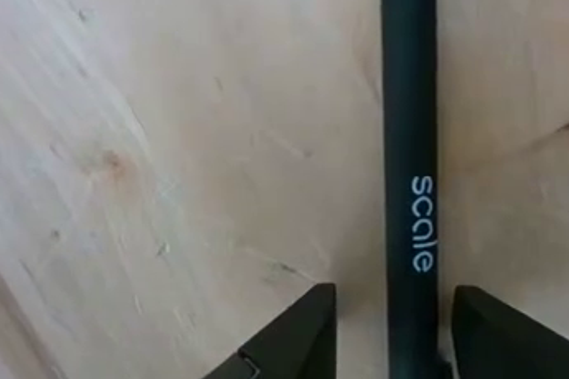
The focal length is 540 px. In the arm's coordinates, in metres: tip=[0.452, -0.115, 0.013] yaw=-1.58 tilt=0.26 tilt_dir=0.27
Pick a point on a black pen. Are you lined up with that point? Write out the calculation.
Black pen: pixel (408, 160)
Where the gripper would land: (397, 306)
Error right in the image ≈ 0.002 m
Error up in the image ≈ 0.030 m
Image right, in the arm's axes = (cos(yaw), sin(yaw)) = (cos(-1.58), sin(-1.58)) = (-0.009, -1.000)
Image up, in the arm's axes = (-sin(yaw), cos(yaw)) = (1.000, -0.009)
Move = error right × image right + error up × image up = 0.002 × (-0.009, -1.000) + 0.030 × (1.000, -0.009) = (0.030, -0.002) m
Target = tip + move = (0.452, -0.115) + (0.030, -0.002) = (0.482, -0.117) m
Length of the move = √(0.030² + (-0.002)²) = 0.030 m
Lined up (within 0.02 m)? 0.030 ≥ 0.02, so no
